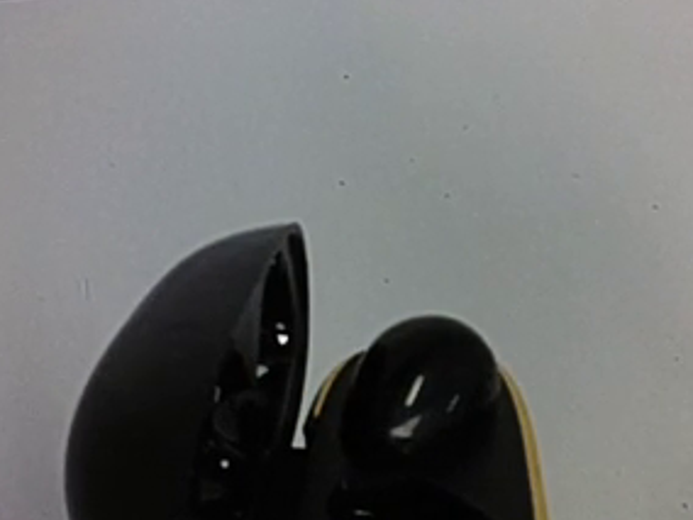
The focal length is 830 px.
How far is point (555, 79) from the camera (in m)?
0.542
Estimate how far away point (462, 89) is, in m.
0.520
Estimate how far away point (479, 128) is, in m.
0.500
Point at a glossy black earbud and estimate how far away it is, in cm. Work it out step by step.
Location: (425, 389)
Edges: (350, 394), (501, 394)
Size in pixels = 501 - 350 = 151 px
True size ≈ 1.6 cm
Distance from the camera = focal length · true size / size in pixels = 830 · 1.6 / 151 = 8.8 cm
